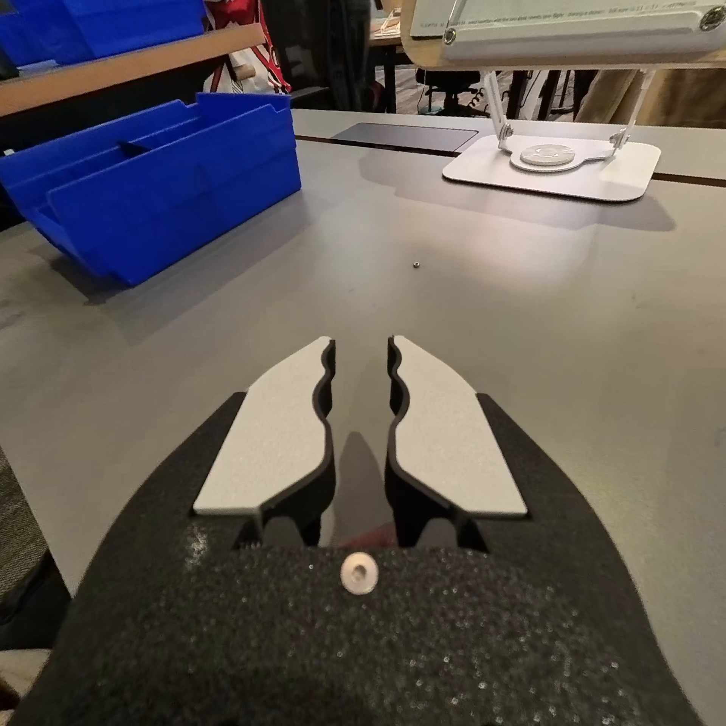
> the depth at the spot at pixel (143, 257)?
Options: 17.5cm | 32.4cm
32.4cm
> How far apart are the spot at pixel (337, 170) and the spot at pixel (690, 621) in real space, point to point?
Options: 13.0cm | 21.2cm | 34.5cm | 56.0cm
56.0cm
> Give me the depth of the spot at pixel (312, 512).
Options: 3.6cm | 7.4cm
7.4cm
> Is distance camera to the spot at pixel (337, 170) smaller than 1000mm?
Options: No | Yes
Yes
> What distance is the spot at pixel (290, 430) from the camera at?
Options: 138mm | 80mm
80mm
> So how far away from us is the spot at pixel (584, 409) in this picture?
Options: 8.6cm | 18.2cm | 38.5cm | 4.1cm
18.2cm
